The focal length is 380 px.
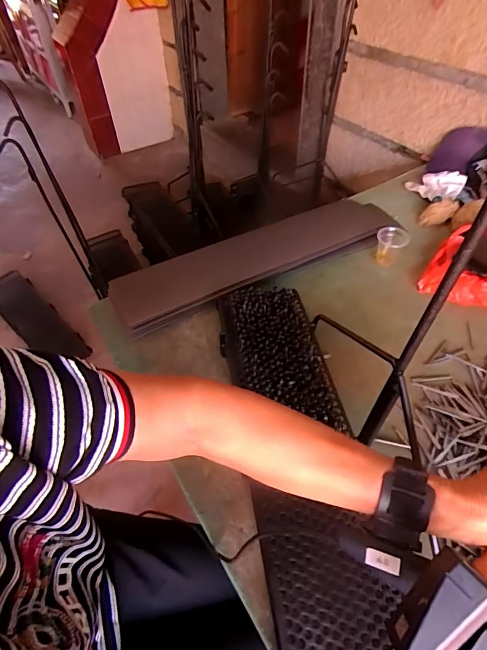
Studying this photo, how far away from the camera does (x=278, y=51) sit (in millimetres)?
1042

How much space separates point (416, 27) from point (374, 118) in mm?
259

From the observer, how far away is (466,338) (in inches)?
27.74

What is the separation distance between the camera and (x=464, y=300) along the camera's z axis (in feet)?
2.425

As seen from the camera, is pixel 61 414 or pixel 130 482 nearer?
pixel 61 414

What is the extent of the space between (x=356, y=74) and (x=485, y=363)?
1094mm

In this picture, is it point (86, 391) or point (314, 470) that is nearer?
point (86, 391)

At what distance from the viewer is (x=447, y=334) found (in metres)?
0.701

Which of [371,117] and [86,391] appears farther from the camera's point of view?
[371,117]

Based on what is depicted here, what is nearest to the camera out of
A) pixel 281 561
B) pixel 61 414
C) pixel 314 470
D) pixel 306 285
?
pixel 61 414

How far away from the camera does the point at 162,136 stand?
2247 millimetres

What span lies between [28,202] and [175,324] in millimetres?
1506

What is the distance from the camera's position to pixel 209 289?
0.768 m

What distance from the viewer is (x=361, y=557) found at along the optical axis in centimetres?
30.0

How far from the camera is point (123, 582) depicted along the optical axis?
0.469 m

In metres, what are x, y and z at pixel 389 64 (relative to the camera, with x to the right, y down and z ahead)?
(0.450, -0.802, 1.179)

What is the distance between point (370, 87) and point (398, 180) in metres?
0.425

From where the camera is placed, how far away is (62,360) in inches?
10.20

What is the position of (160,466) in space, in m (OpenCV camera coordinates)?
(-0.245, 0.420, 1.134)

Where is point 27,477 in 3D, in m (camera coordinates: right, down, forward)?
(-0.120, 0.084, 0.212)

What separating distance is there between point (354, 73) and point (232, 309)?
110.6 centimetres

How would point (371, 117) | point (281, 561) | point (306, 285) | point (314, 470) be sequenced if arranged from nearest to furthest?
1. point (314, 470)
2. point (281, 561)
3. point (306, 285)
4. point (371, 117)

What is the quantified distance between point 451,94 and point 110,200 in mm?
1382
